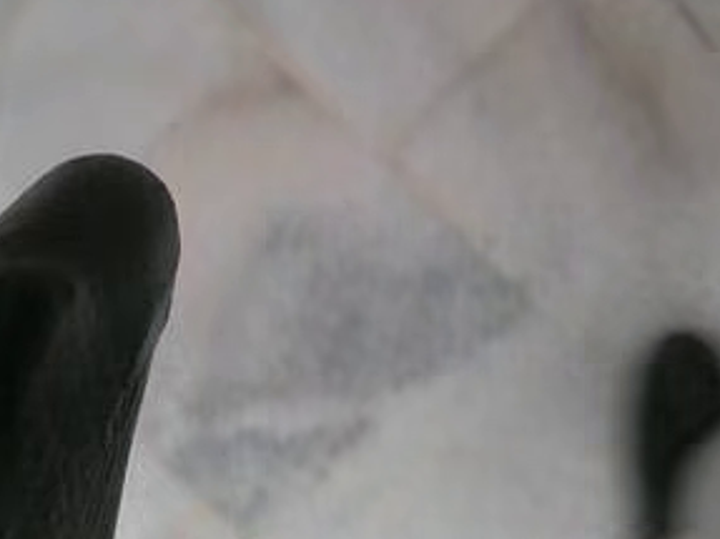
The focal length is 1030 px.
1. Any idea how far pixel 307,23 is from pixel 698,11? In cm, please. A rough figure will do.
Approx. 25 cm.
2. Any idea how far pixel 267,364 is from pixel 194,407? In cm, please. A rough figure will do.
Approx. 5 cm.
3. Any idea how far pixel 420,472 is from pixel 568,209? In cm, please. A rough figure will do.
Approx. 19 cm.
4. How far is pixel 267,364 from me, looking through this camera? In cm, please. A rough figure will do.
Approx. 67 cm.
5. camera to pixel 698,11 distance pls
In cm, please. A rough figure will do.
Approx. 63 cm.
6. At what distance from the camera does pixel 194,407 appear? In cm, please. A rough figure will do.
Approx. 68 cm.
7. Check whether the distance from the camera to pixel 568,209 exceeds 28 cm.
Yes.
